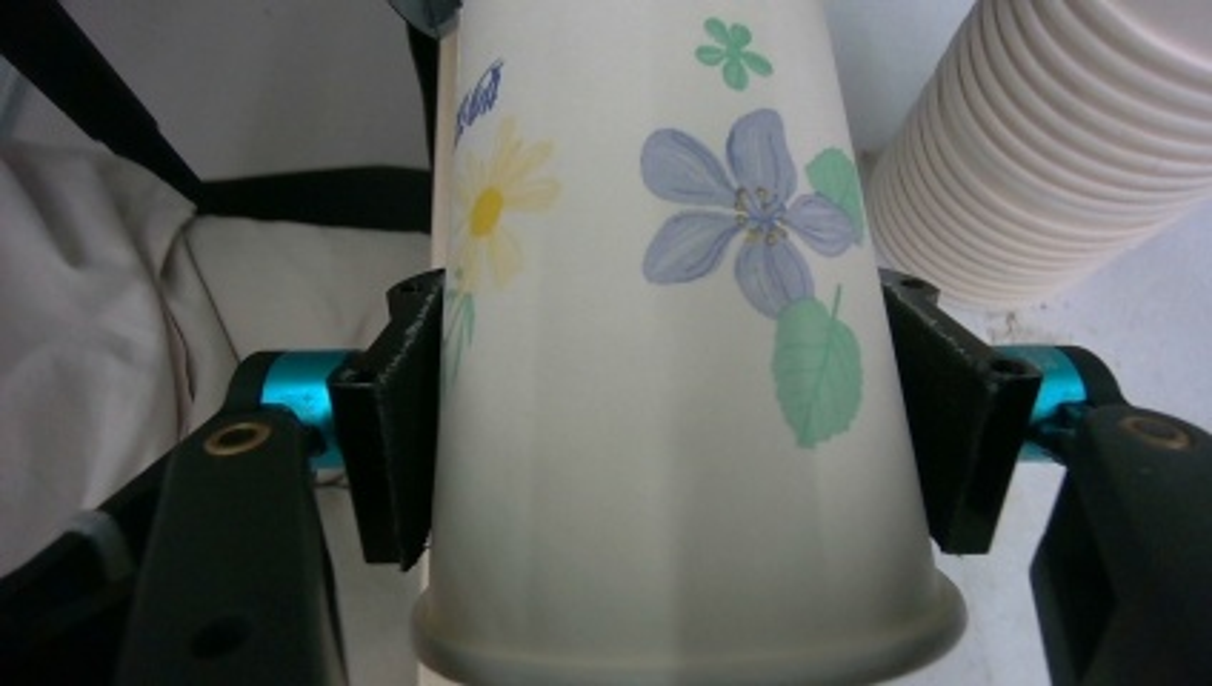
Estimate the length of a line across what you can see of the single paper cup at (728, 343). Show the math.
Physical span ≈ 4.6 cm
Edge pixels: (444, 343), (890, 343)
Span in pixels = 890 − 444 = 446 px
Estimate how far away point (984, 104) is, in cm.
14.4
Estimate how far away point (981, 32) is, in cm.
14.3
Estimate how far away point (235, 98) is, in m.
1.06
